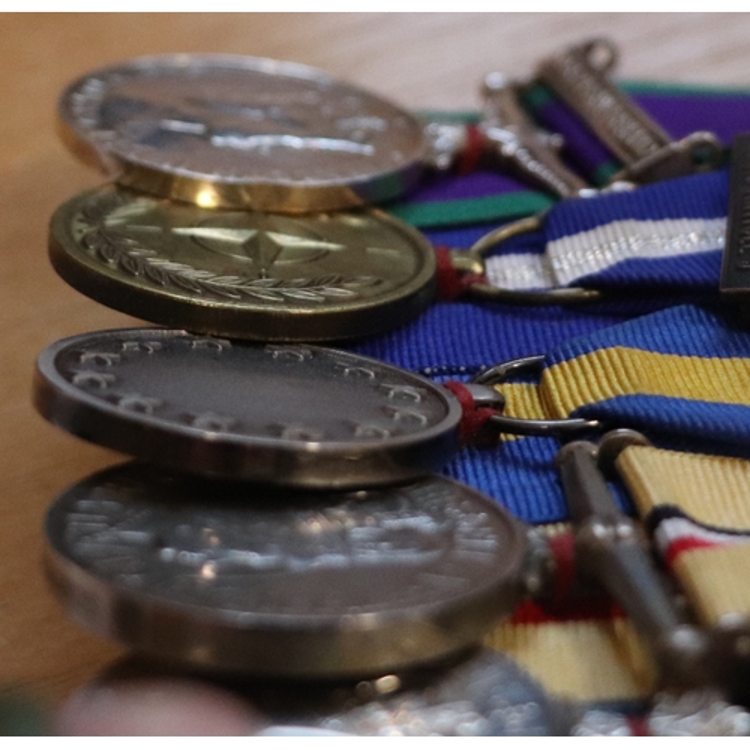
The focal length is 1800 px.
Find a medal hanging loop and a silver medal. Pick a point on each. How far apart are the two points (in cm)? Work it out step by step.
Medal hanging loop: pixel (629, 567), depth ≈ 13.1 cm
Silver medal: pixel (285, 570), depth ≈ 12.8 cm
Difference across the image ≈ 2.5 cm
Depth difference = 13.1 − 12.8 = 0.3 cm
Distance = √(difference across the image² + depth difference²) = √(2.5² + 0.3²) = 2.5 cm
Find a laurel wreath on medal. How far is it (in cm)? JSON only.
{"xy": [201, 278], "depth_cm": 15.8}
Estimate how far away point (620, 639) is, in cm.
13.4
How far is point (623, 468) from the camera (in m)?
0.142
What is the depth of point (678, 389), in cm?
15.0
